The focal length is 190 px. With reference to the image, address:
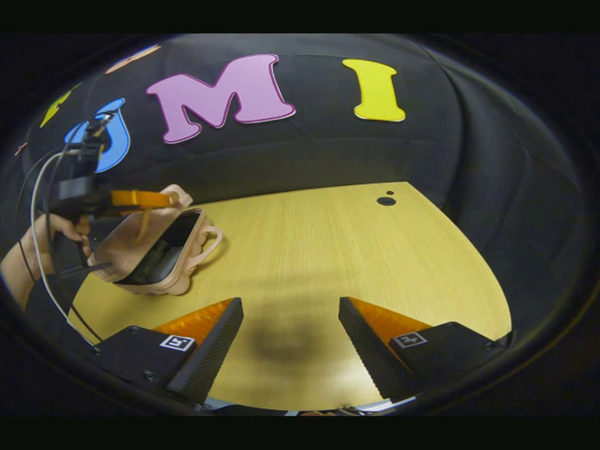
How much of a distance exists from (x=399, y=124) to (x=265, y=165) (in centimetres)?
45.0

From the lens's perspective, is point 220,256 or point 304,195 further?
point 304,195

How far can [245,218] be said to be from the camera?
0.516 meters

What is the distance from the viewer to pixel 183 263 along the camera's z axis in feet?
1.051

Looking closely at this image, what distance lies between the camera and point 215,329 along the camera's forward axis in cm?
8.4

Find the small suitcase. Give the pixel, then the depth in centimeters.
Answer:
[159,250], 40.6 centimeters

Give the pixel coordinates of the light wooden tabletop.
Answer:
(322, 250)

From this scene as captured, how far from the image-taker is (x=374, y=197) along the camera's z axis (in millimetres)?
527

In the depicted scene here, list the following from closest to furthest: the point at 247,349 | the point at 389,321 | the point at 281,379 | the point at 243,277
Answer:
the point at 389,321, the point at 281,379, the point at 247,349, the point at 243,277

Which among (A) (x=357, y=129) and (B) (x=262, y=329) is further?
(A) (x=357, y=129)

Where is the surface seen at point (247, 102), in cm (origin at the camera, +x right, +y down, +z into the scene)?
(-12.0, -35.7, 35.8)

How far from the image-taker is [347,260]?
34.7 cm

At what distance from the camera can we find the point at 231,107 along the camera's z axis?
0.360 m

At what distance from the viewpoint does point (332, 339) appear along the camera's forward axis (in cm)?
21.9

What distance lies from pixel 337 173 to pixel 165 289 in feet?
1.923

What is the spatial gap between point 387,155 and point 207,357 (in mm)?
653

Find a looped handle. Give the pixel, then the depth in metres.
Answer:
[206, 240], 0.455 metres

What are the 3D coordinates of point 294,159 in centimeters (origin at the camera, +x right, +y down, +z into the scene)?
(-1.4, -22.0, 52.4)

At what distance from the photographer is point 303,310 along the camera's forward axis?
0.270 metres

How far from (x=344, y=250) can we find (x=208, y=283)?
288 mm
